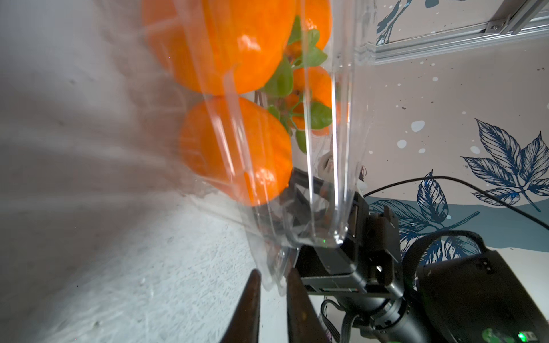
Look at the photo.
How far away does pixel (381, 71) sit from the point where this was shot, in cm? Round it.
62 centimeters
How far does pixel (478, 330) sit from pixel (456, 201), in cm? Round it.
49 centimeters
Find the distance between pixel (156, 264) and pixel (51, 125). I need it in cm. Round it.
7 centimeters
